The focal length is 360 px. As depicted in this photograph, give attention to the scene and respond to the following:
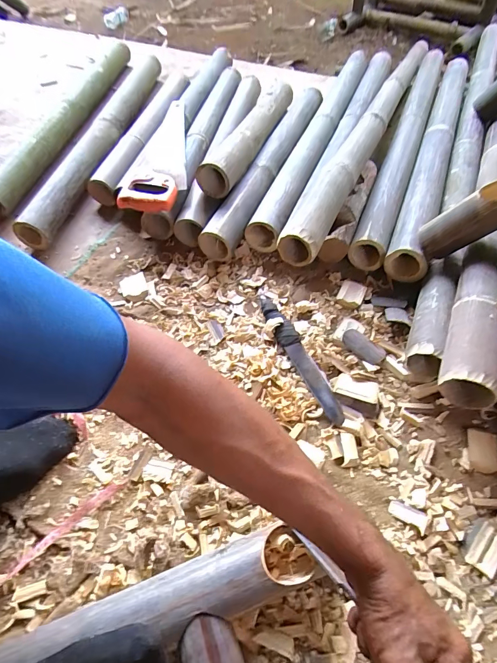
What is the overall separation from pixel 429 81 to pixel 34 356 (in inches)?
53.49

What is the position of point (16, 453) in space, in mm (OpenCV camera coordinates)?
(-330, 174, 512)

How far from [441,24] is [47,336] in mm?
2417

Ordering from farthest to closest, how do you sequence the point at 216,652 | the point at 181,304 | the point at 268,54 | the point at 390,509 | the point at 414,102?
1. the point at 268,54
2. the point at 414,102
3. the point at 181,304
4. the point at 390,509
5. the point at 216,652

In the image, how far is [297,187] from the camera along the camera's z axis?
30.68 inches

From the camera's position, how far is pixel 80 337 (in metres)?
0.218

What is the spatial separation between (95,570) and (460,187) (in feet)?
3.132

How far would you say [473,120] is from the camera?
3.044 ft

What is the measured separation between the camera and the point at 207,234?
27.71 inches

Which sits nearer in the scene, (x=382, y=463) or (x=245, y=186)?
(x=382, y=463)

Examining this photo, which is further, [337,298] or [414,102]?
[414,102]

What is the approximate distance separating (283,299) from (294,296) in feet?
0.080

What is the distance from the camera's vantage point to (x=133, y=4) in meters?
2.129

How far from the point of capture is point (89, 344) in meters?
0.222

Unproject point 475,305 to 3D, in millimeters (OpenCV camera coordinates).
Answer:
(331, -38, 524)

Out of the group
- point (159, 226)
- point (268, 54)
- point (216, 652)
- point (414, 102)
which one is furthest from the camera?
point (268, 54)

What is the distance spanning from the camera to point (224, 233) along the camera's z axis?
2.313 feet

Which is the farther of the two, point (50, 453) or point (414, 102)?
point (414, 102)

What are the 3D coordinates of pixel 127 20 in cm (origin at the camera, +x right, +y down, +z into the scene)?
(-63.2, -162.1, 187.4)

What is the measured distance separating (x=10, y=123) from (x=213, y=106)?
23.57 inches

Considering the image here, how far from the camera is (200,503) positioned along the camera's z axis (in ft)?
1.619

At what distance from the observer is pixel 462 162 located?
2.722ft

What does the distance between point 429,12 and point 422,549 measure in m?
2.408
